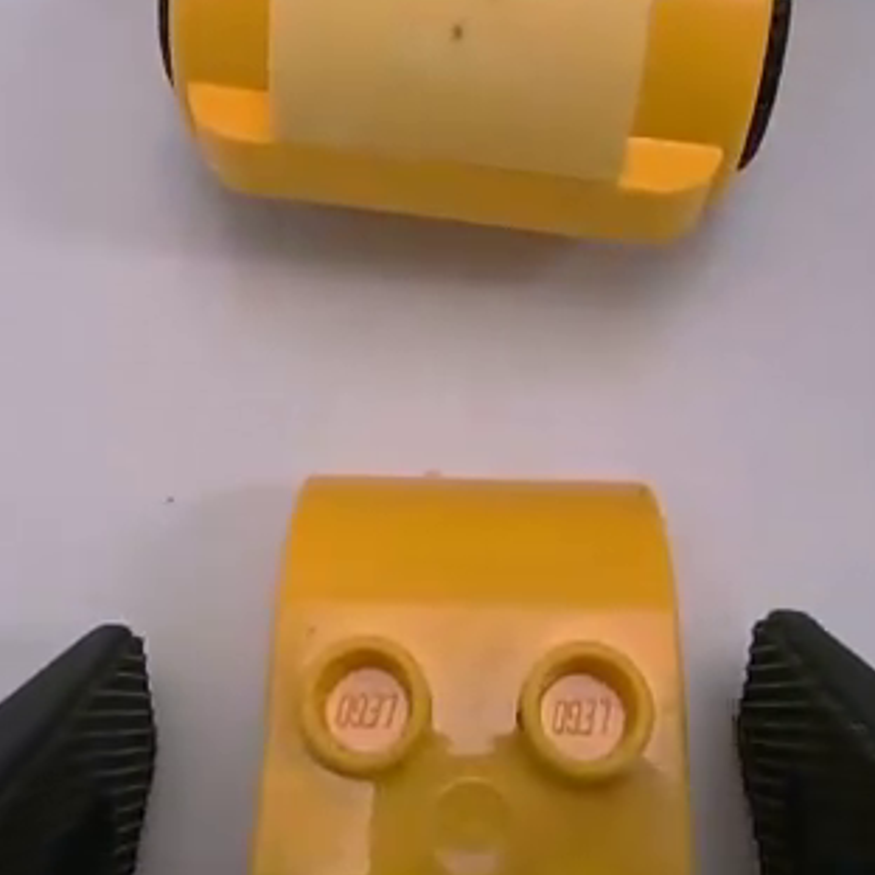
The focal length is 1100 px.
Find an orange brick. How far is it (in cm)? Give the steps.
Pixel: (478, 581)
Edge pixels: (267, 710), (685, 710)
Size in the image = 685 - 267 = 418 px
Real size ~ 3.1 cm
Depth = focal length * real size / size in the image = 1100 * 3.1 / 418 = 8.2 cm
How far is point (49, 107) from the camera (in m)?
0.136
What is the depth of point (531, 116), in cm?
10.0
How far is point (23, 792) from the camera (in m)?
0.067
